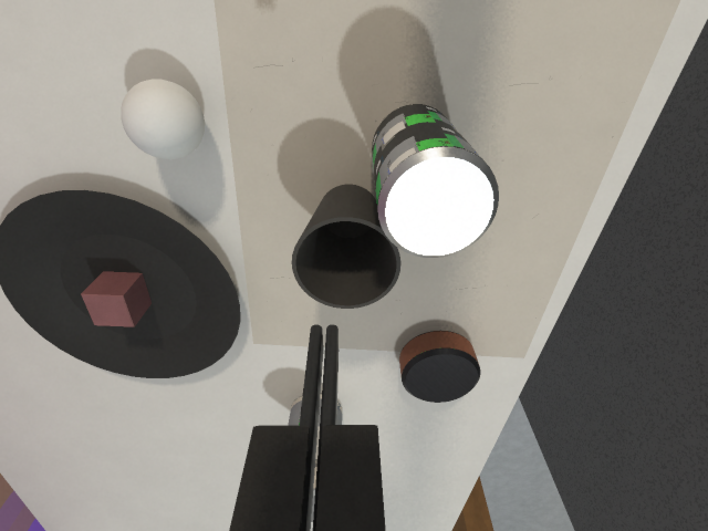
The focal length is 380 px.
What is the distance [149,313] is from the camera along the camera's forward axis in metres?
0.403

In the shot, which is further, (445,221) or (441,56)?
(441,56)

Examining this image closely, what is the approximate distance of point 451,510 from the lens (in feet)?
2.094

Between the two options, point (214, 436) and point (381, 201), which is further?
point (214, 436)

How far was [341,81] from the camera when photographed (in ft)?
0.926

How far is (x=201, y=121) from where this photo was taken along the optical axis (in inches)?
10.76

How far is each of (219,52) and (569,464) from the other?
1.040 m

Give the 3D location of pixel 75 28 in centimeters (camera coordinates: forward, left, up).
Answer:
(26.6, 19.5, 16.6)

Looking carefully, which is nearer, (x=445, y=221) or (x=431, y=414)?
(x=445, y=221)

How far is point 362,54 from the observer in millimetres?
273

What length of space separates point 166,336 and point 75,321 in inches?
3.63

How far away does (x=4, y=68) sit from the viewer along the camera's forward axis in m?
0.280

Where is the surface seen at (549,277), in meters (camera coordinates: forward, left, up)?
(0.376, -0.194, -0.012)

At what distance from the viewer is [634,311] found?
0.717 meters

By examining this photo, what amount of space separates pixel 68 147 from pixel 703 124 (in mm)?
856

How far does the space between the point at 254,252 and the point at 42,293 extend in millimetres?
223

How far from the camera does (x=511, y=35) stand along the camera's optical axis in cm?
26.5
